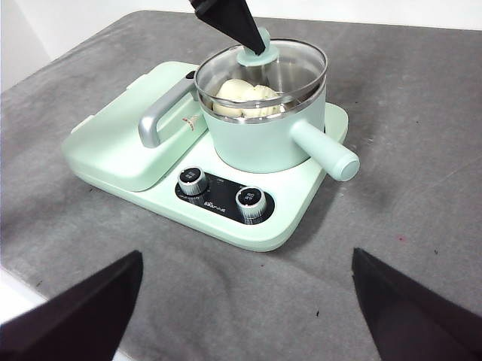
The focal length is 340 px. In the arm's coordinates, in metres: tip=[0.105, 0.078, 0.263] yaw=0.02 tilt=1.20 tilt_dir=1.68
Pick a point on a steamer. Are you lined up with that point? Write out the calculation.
Steamer: at (260, 144)
Where the gripper would land if lowered straight down: below the picture
Gap right in the picture: about -0.013 m
Gap up in the picture: about 0.238 m
Picture right, in the arm's axes = (cos(yaw), sin(yaw)) = (cos(0.02), sin(0.02)) = (1.000, 0.020)
Picture up, in the arm's axes = (-sin(yaw), cos(yaw)) = (-0.020, 1.000)
Move = gap right * picture right + gap up * picture up = -0.013 * (1.000, 0.020) + 0.238 * (-0.020, 1.000) = (-0.018, 0.238) m
New position = tip + move = (0.105, 0.078) + (-0.018, 0.238) = (0.087, 0.316) m
Distance to move = sqrt((-0.018)^2 + 0.238^2) = 0.239 m
Lined up (within 0.02 m)? 0.239 >= 0.02, so no
